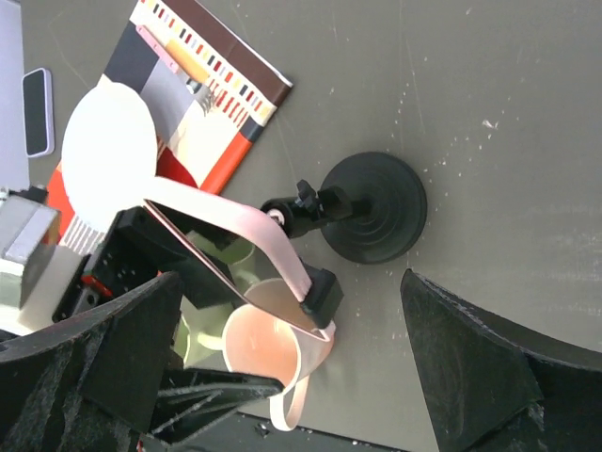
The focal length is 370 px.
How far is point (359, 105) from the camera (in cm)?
38.1
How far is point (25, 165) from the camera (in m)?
0.70
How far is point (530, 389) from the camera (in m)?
0.07
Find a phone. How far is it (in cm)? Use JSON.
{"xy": [39, 80], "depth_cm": 64.9}
